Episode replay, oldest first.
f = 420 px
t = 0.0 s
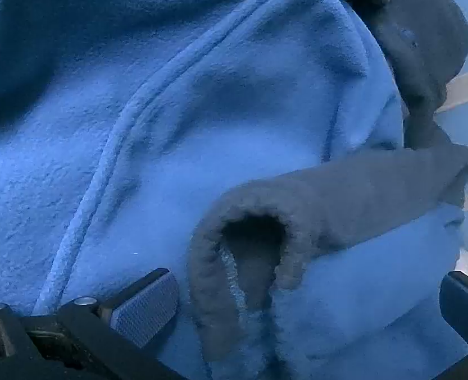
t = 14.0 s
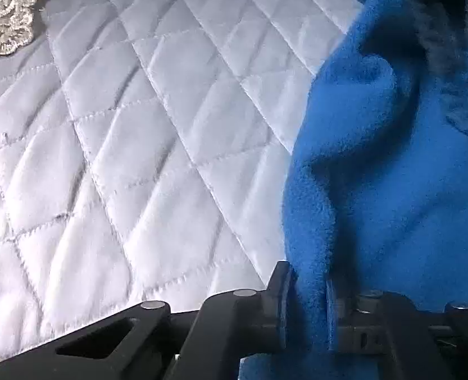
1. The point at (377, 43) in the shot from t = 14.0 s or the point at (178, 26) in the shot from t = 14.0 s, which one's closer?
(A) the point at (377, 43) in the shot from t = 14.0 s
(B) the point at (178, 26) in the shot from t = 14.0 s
(A)
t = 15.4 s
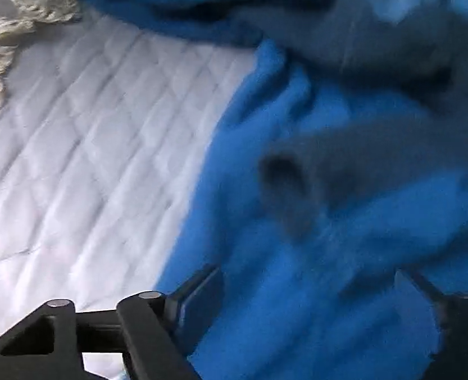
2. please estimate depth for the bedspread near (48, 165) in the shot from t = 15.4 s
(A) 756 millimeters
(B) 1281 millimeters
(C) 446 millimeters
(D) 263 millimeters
(D)
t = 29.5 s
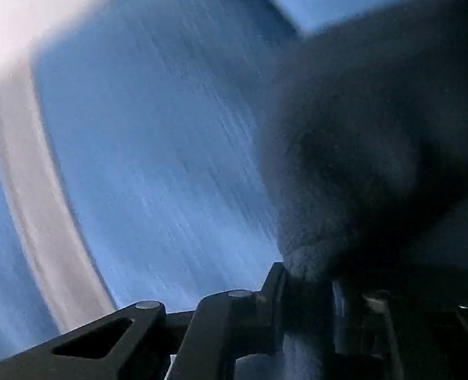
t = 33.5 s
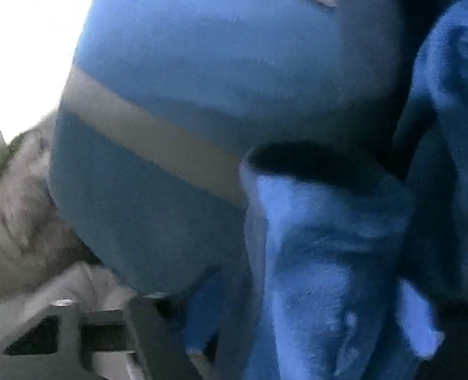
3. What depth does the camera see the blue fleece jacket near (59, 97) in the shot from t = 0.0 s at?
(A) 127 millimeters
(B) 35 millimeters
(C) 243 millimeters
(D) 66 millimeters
(A)
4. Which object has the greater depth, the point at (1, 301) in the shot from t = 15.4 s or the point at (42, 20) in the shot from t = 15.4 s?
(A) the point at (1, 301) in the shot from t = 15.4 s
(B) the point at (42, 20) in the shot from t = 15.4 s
(B)
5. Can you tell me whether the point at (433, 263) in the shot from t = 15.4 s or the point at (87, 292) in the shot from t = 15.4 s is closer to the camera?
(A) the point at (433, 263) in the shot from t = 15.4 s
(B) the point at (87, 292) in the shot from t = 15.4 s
(B)
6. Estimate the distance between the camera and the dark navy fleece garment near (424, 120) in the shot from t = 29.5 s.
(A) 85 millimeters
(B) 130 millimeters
(B)
